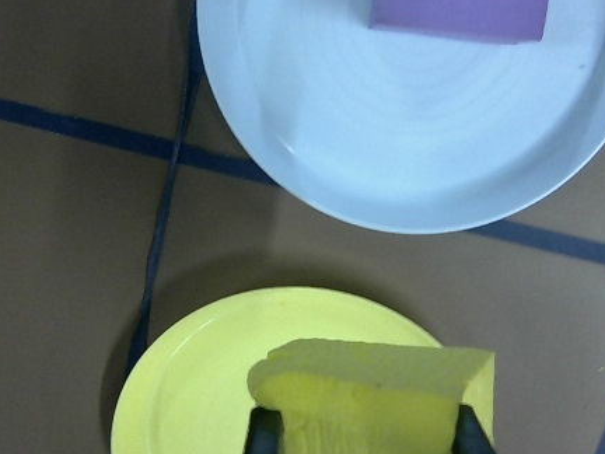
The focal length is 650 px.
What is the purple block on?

The purple block is on the pale blue plate.

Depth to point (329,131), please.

29.4 centimeters.

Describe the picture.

Two plates, one pale blue and one yellow, sit on a brown surface with dark blue lines, with a purple block on the blue plate and a yellow block held over the yellow one.

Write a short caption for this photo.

A gripper holds a yellow block above a yellow plate, near a pale blue plate with a purple block.

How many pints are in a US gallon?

8 pints

